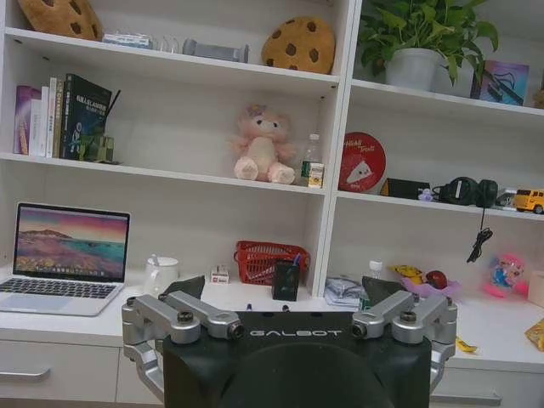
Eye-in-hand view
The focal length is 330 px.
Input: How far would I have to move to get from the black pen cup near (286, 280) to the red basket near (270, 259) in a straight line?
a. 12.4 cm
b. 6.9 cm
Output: a
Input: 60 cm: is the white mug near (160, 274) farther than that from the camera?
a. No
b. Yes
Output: b
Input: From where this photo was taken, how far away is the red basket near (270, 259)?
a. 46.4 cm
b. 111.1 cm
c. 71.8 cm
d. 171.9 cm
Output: b
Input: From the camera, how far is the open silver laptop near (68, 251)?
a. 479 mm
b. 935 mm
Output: b
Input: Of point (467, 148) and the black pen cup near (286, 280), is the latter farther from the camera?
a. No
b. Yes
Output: a
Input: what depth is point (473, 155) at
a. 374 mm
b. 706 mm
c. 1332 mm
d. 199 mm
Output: c
